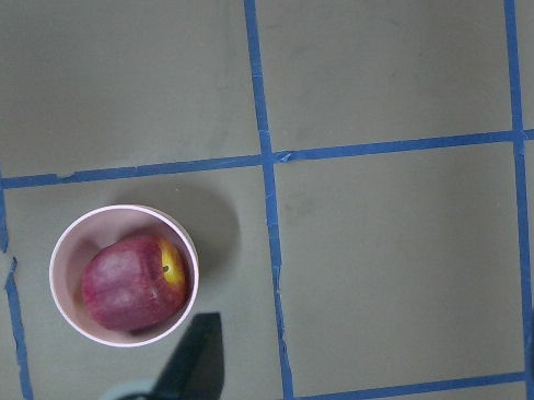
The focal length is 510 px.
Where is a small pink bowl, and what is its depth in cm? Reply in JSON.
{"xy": [101, 227], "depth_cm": 44.8}
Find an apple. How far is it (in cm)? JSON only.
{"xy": [135, 282], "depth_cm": 40.2}
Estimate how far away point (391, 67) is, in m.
0.47
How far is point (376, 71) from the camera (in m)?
0.47
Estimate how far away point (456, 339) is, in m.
0.49
